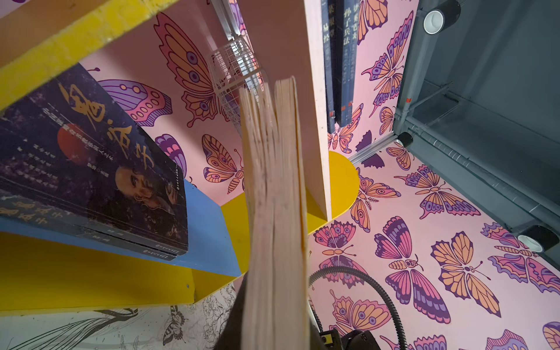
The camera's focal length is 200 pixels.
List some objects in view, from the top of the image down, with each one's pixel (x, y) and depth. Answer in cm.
1. blue book: [355, 14]; 15.9 cm
2. blue book: [348, 18]; 15.8 cm
3. blue book: [326, 28]; 15.9 cm
4. dark purple book: [67, 145]; 17.3 cm
5. yellow shelf: [36, 275]; 24.4 cm

